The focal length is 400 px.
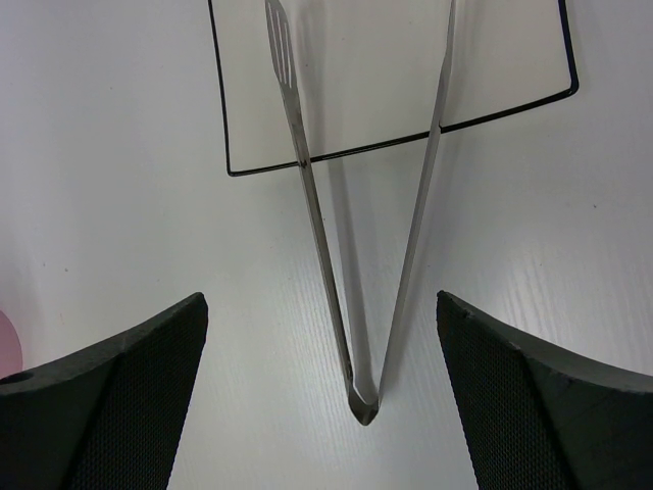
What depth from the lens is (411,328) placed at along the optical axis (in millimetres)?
260

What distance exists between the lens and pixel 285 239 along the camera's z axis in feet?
0.94

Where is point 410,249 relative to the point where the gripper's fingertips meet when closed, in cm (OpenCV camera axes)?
(5.7, -1.8, 10.8)

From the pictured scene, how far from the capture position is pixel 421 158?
0.25 m

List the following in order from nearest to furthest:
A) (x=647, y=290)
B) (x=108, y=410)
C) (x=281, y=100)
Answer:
(x=108, y=410), (x=647, y=290), (x=281, y=100)

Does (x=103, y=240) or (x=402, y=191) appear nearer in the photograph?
(x=402, y=191)

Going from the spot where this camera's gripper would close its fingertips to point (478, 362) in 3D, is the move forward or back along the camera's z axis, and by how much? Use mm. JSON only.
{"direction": "back", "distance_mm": 40}

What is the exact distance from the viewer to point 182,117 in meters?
0.31

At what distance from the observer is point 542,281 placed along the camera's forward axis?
0.767 feet

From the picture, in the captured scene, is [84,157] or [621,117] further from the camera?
[84,157]

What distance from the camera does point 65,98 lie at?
35.3 cm

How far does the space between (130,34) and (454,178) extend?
28.7 cm

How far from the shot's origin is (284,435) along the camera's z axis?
295 millimetres

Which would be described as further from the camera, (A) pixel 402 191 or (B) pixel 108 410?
(A) pixel 402 191

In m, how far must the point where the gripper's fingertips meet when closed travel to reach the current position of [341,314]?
0.13

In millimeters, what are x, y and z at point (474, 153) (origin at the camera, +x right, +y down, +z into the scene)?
(92, -56, 243)

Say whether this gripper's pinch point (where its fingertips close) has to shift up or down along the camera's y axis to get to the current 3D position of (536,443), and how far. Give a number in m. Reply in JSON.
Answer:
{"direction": "down", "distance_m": 0.019}

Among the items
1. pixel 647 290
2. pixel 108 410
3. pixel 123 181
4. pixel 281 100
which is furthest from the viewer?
pixel 123 181

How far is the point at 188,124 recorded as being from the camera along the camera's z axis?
31.0cm

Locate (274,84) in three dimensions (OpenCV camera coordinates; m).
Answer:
(-0.034, -0.112, 0.276)

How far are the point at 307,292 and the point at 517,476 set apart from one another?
204 millimetres

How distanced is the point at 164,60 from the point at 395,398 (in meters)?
0.31

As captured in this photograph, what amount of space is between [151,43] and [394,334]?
0.29 metres

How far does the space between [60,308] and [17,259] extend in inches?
2.81

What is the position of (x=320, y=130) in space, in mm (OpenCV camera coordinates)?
(-3, -78, 269)

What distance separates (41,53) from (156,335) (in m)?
0.39

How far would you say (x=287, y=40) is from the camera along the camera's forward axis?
0.27 metres
